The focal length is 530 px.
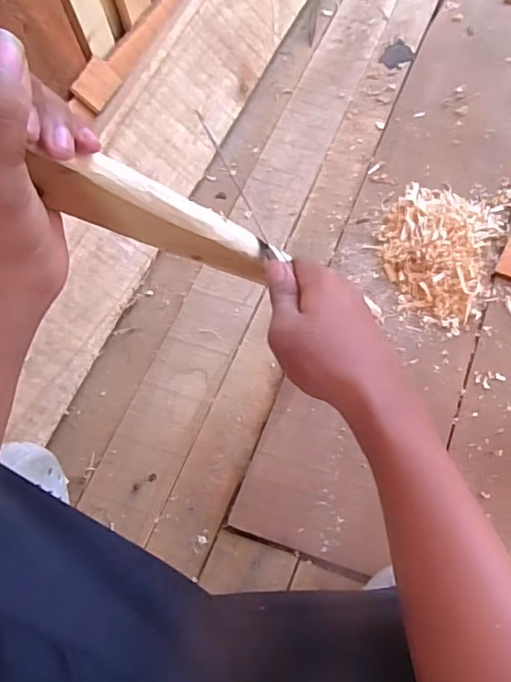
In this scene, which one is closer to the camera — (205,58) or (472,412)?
(472,412)

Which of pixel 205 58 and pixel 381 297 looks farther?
pixel 205 58

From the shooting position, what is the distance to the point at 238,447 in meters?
0.582

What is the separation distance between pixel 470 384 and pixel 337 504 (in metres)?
0.205

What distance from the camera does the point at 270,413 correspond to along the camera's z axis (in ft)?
1.931

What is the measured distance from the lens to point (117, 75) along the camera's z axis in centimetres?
71.0

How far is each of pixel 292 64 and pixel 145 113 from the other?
0.909 ft

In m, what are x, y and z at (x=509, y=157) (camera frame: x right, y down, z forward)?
(0.357, -0.256, 0.732)

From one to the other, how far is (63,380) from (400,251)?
1.376 feet

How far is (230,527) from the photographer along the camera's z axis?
544mm

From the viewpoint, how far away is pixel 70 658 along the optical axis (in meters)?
0.354

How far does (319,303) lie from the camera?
1.168ft

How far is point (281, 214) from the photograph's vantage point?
710mm

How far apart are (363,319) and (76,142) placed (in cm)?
20.0

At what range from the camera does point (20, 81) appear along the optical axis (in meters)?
0.232

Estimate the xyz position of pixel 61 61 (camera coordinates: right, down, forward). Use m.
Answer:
(-0.220, -0.319, 0.652)

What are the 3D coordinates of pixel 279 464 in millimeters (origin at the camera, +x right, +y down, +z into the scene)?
(27, 133, 562)

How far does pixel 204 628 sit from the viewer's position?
0.418m

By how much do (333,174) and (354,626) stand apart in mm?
558

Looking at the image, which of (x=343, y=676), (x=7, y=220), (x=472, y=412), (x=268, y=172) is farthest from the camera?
(x=268, y=172)

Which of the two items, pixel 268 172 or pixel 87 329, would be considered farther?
pixel 268 172

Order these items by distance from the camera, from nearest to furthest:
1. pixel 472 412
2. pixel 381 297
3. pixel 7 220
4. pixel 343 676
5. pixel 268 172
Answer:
pixel 7 220, pixel 343 676, pixel 472 412, pixel 381 297, pixel 268 172

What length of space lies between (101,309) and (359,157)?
40.4 cm
